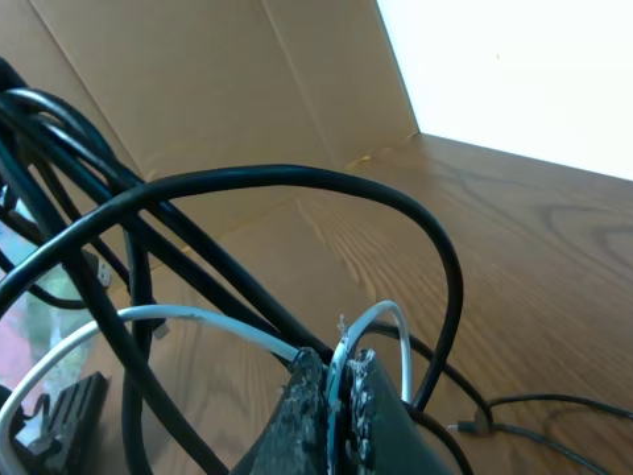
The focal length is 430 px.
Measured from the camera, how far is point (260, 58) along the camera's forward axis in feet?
2.872

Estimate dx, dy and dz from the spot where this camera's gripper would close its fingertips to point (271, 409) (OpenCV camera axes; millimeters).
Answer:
(-50, 145, 352)

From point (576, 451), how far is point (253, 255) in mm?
603

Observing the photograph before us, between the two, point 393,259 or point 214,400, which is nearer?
point 214,400

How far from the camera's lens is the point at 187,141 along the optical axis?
2.935 feet

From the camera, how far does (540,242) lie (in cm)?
48.8

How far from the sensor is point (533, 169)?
633 mm

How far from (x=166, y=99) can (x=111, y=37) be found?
14.1 centimetres

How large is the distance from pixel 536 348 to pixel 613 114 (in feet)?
1.035

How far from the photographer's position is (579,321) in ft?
1.224

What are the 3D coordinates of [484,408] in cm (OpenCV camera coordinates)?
(13.4, 13.6, 33.7)

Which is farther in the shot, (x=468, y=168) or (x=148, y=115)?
(x=148, y=115)

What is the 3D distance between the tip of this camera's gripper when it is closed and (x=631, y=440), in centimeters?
29.4

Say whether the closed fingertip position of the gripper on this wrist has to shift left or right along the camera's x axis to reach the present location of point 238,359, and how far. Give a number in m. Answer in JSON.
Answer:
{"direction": "left", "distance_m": 0.101}

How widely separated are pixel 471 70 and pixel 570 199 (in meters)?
0.301

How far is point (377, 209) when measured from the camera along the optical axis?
743 mm

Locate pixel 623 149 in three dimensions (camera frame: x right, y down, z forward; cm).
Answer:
(37.2, -10.6, 50.2)

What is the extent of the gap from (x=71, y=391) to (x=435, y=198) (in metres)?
0.608

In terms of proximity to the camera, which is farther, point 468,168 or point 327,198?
point 327,198

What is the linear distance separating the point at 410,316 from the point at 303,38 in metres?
0.658

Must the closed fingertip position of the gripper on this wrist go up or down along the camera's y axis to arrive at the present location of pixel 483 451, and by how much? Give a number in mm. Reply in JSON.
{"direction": "down", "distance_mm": 125}

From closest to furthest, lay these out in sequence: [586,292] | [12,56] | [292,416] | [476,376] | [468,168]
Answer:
[292,416] → [476,376] → [586,292] → [468,168] → [12,56]

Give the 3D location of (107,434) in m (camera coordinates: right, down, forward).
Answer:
(-0.254, 0.240, 0.527)

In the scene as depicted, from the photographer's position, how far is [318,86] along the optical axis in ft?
3.023

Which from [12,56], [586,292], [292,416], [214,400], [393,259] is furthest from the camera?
[12,56]

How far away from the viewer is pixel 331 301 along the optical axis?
1.852 feet

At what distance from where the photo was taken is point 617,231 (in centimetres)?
44.7
